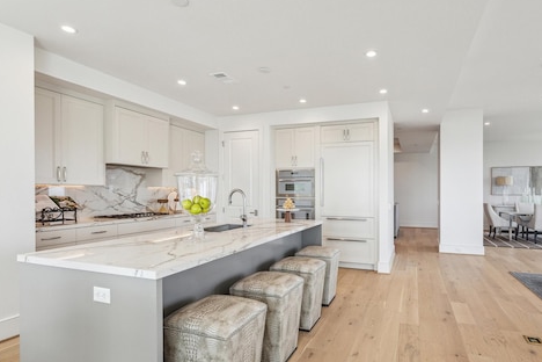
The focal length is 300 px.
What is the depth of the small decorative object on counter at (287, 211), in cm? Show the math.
Edge pixels: (285, 198), (291, 222)
True span ≈ 27.8 cm
Apparent span = √((291 − 285)² + (222 − 198)²) = 25 px
Depth = focal length × true span ÷ apparent span = 300 × 27.8 ÷ 25 = 333.6 cm
